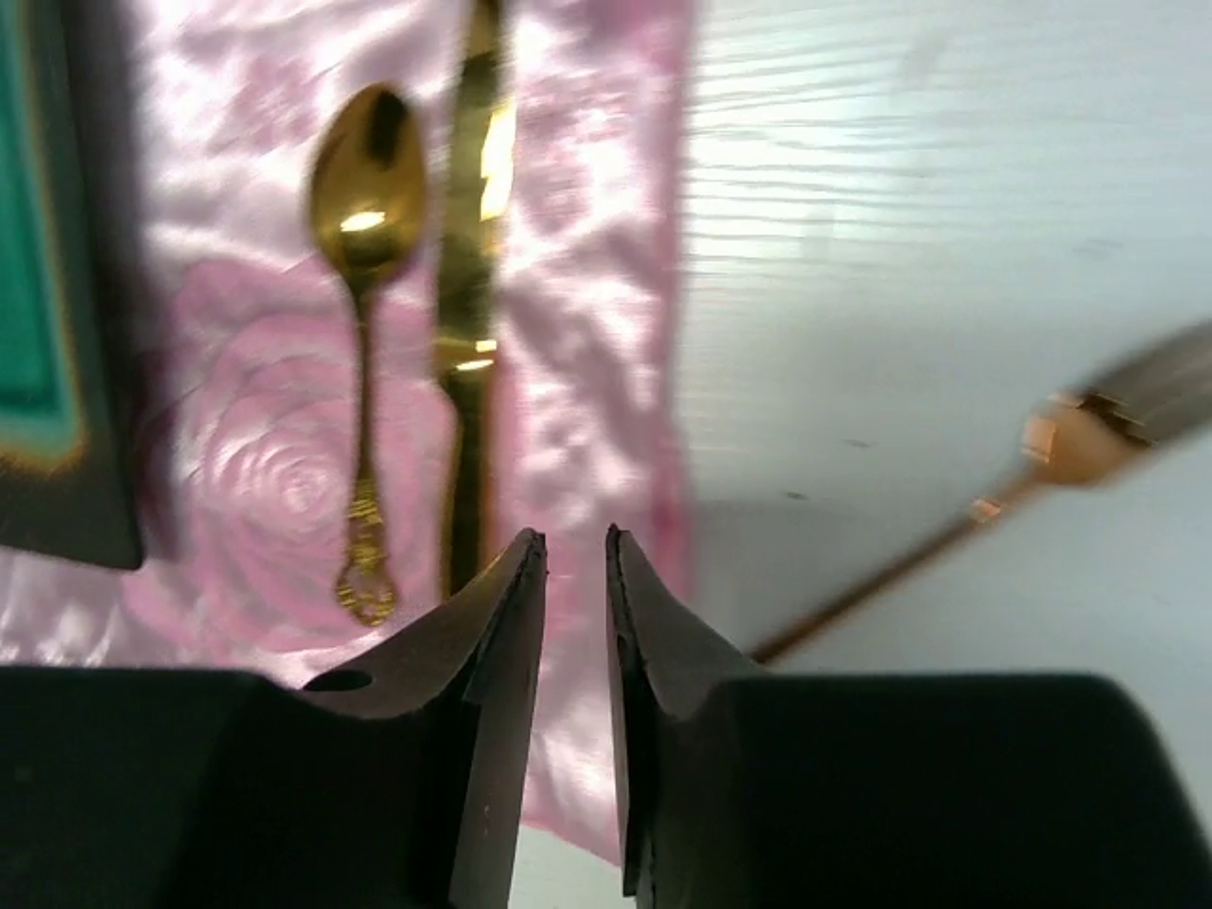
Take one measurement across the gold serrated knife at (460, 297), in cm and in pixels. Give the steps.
True span ≈ 1.6 cm
Endpoints: (439, 296), (494, 299)
Span in the image = √((494 − 439)² + (299 − 296)²) = 55 px
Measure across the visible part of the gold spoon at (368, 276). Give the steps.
True span ≈ 15.8 cm
Endpoints: (368, 88), (368, 623)
Span in the image = 623 − 88 = 535 px
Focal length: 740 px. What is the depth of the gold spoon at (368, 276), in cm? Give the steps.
Depth = focal length × true span / span in the image = 740 × 15.8 / 535 = 21.9 cm
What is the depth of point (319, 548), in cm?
23.7
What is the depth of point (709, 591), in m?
0.213
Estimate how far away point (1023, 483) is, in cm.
18.5
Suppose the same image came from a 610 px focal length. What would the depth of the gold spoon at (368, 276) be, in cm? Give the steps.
Depth = focal length × true span / span in the image = 610 × 15.8 / 535 = 18.0 cm
